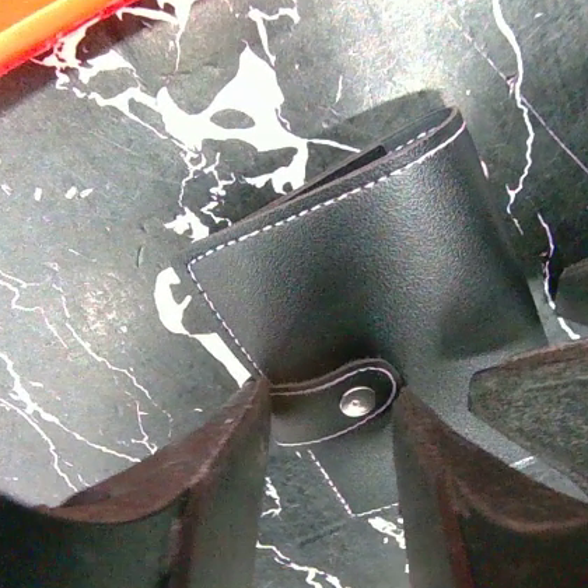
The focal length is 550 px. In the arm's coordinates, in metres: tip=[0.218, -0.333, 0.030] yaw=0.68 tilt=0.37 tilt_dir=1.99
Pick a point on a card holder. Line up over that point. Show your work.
Card holder: pixel (363, 268)
Going straight down, the gripper lands at: (330, 397)
Error right in the picture ≈ 0.008 m
Error up in the picture ≈ 0.040 m
Picture right, in the arm's axes = (cos(yaw), sin(yaw)) = (cos(0.68), sin(0.68)) = (0.778, 0.629)
Picture up, in the arm's axes = (-sin(yaw), cos(yaw)) = (-0.629, 0.778)
Move = error right · picture right + error up · picture up = 0.008 · (0.778, 0.629) + 0.040 · (-0.629, 0.778) = (-0.019, 0.036) m
New position = tip + move = (0.218, -0.333) + (-0.019, 0.036) = (0.199, -0.297) m
Distance to move = √((-0.019)² + 0.036²) = 0.041 m
Lined up before moving (within 0.02 m)? 0.041 ≥ 0.02, so no
